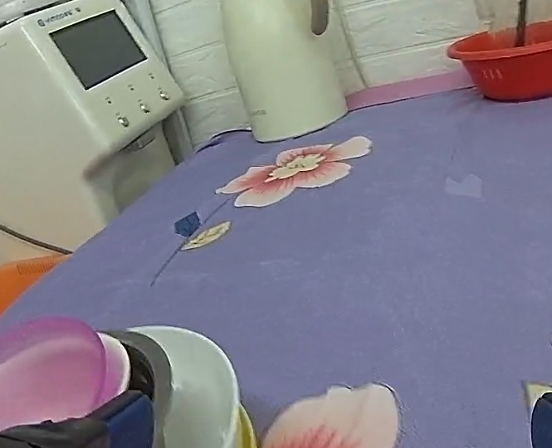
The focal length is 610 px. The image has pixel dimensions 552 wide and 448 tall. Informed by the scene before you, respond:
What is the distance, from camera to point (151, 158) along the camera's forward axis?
3.113 feet

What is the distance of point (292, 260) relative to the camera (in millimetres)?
436

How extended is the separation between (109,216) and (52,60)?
0.752 feet

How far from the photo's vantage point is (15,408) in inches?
10.15

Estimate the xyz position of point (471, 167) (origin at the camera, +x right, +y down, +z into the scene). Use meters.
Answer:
(0.159, -0.047, 0.486)

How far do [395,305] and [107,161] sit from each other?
57.2 centimetres

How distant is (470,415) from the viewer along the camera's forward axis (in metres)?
0.241

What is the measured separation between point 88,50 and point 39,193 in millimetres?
212

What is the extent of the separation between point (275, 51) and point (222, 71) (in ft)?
0.670

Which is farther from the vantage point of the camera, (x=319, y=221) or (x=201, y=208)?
(x=201, y=208)

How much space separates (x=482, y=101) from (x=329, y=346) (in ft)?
1.447

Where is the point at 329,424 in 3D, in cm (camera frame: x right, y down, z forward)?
(2.3, 9.0, 26.9)

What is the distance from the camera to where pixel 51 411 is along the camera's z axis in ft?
0.835

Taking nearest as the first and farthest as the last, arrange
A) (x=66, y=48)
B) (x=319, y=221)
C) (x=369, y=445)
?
1. (x=369, y=445)
2. (x=319, y=221)
3. (x=66, y=48)

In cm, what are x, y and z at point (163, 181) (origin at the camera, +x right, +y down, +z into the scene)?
(-14.1, -5.4, 76.9)

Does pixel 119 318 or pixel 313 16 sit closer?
pixel 119 318

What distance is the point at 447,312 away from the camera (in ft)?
1.040

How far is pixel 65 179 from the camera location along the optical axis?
2.672ft

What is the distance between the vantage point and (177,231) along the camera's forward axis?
1.889ft

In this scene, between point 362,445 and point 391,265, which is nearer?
point 362,445

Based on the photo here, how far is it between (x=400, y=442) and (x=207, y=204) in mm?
406

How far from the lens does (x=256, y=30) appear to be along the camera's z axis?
0.734 meters

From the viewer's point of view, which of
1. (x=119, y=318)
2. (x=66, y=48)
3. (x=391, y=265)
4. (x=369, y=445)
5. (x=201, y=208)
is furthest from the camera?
(x=66, y=48)
